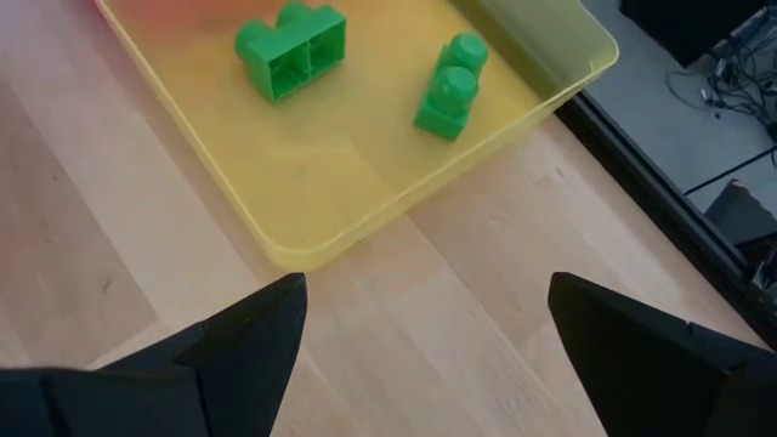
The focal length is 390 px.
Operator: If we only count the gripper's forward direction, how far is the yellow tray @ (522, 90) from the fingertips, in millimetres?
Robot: Still 223 mm.
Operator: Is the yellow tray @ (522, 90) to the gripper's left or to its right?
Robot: It's right for the yellow tray @ (522, 90).
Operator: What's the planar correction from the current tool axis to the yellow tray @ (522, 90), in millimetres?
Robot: Move the gripper 91 mm to the right and 44 mm up.
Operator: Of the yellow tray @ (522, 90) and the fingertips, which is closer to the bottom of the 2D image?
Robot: The fingertips are nearer the bottom of the 2D image than the yellow tray @ (522, 90).
